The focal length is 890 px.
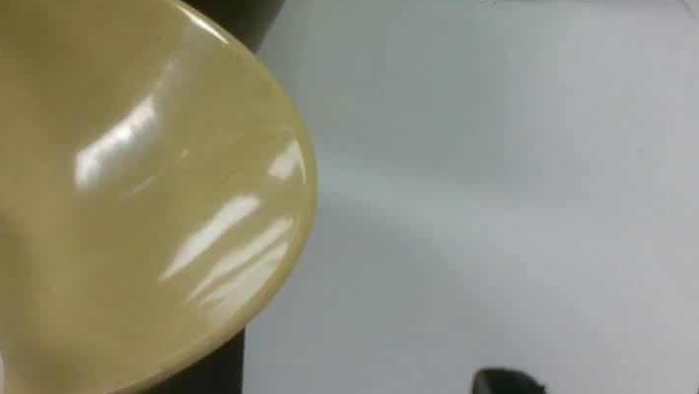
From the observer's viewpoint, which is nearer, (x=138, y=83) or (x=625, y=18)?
(x=138, y=83)

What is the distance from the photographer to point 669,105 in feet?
1.632

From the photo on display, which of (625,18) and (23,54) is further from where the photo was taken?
(625,18)

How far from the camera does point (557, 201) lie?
0.395 meters

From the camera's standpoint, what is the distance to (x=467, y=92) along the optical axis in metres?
0.456

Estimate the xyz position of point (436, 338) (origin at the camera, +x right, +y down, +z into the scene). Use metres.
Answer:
(0.029, 0.048, 0.308)

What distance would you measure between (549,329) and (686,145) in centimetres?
18.5

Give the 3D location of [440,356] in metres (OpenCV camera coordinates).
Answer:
(0.030, 0.053, 0.301)

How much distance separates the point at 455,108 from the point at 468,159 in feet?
0.143

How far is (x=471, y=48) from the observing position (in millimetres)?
497

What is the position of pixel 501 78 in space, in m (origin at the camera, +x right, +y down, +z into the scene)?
(0.079, -0.063, 0.477)

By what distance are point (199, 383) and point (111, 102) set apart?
10.7cm

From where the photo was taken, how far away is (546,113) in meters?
0.457

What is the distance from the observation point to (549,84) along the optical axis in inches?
19.05

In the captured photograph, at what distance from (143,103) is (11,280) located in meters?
0.075

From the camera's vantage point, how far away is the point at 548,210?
0.387m

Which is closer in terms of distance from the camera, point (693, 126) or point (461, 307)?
point (461, 307)

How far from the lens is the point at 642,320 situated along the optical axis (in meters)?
0.343

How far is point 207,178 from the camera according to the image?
0.906 ft

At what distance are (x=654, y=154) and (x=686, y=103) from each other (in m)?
0.073

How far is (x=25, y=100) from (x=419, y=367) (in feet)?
0.542
